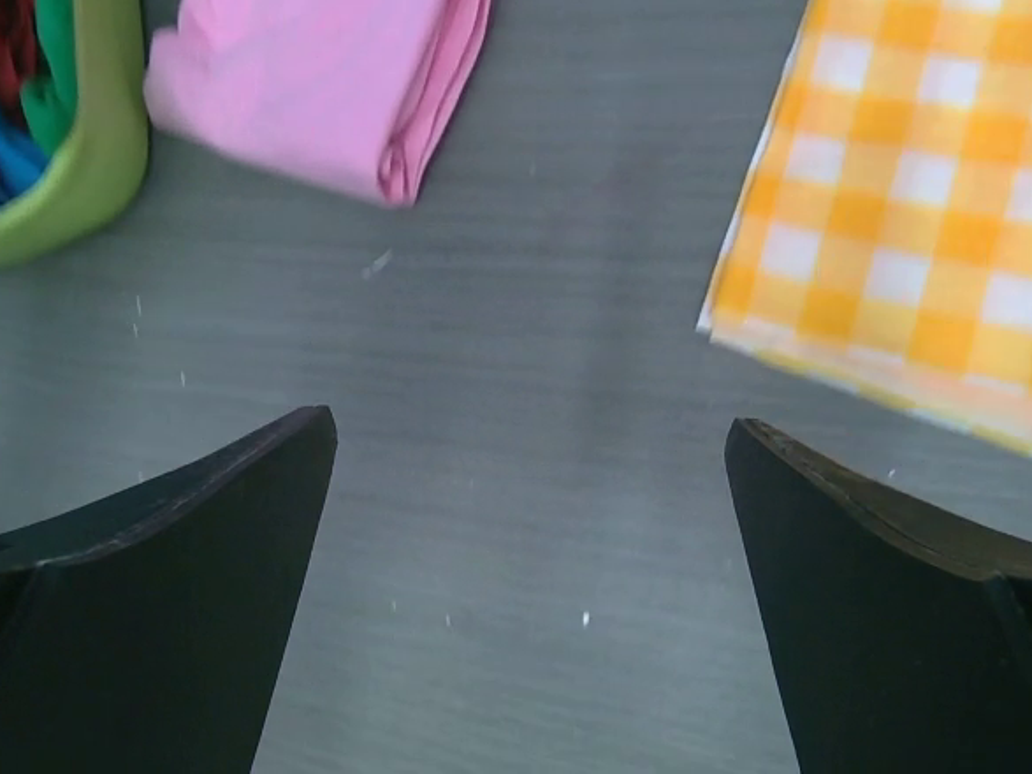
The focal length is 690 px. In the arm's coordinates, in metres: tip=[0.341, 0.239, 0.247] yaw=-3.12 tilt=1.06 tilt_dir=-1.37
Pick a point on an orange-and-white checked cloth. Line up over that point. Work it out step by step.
Orange-and-white checked cloth: pixel (909, 262)
Going straight down, the gripper lands at: (664, 449)
Offset right in the image ≈ 0.122 m
Offset up in the image ≈ 0.089 m
Image right, in the arm's axes = (cos(yaw), sin(yaw)) = (cos(-3.12), sin(-3.12)) = (-1.000, -0.022)
Image up, in the arm's axes = (-sin(yaw), cos(yaw)) = (0.022, -1.000)
Move = offset right × image right + offset up × image up = 0.122 × (-1.000, -0.022) + 0.089 × (0.022, -1.000) = (-0.120, -0.092) m
Goal = tip + move = (0.341, 0.239) + (-0.120, -0.092) = (0.221, 0.147) m
Distance to move = √((-0.120)² + (-0.092)²) = 0.151 m
Lined up before moving (within 0.02 m)? 0.151 ≥ 0.02, so no
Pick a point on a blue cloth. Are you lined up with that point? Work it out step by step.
Blue cloth: pixel (11, 162)
Going straight down, the gripper lands at: (664, 449)
Offset right in the image ≈ -0.371 m
Offset up in the image ≈ 0.168 m
Image right, in the arm's axes = (cos(yaw), sin(yaw)) = (cos(-3.12), sin(-3.12)) = (-1.000, -0.022)
Image up, in the arm's axes = (-sin(yaw), cos(yaw)) = (0.022, -1.000)
Move = offset right × image right + offset up × image up = -0.371 × (-1.000, -0.022) + 0.168 × (0.022, -1.000) = (0.375, -0.160) m
Goal = tip + move = (0.341, 0.239) + (0.375, -0.160) = (0.716, 0.079) m
Distance to move = √(0.375² + (-0.160)²) = 0.408 m
Lined up (within 0.02 m)? 0.408 ≥ 0.02, so no
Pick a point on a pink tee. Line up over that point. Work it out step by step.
Pink tee: pixel (315, 60)
Going straight down, the gripper lands at: (664, 449)
Offset right in the image ≈ -0.192 m
Offset up in the image ≈ 0.227 m
Image right, in the arm's axes = (cos(yaw), sin(yaw)) = (cos(-3.12), sin(-3.12)) = (-1.000, -0.022)
Image up, in the arm's axes = (-sin(yaw), cos(yaw)) = (0.022, -1.000)
Move = offset right × image right + offset up × image up = -0.192 × (-1.000, -0.022) + 0.227 × (0.022, -1.000) = (0.197, -0.223) m
Goal = tip + move = (0.341, 0.239) + (0.197, -0.223) = (0.538, 0.016) m
Distance to move = √(0.197² + (-0.223)²) = 0.298 m
Lined up before moving (within 0.02 m)? 0.298 ≥ 0.02, so no
